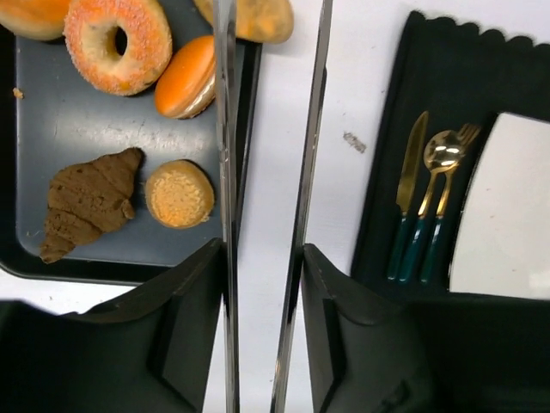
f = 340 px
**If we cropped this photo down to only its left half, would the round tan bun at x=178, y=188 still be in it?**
yes

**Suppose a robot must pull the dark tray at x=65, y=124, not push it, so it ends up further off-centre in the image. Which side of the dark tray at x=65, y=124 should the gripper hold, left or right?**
left

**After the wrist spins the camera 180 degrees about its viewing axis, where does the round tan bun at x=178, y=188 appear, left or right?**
right

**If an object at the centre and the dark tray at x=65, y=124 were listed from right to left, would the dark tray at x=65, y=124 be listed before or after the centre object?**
after

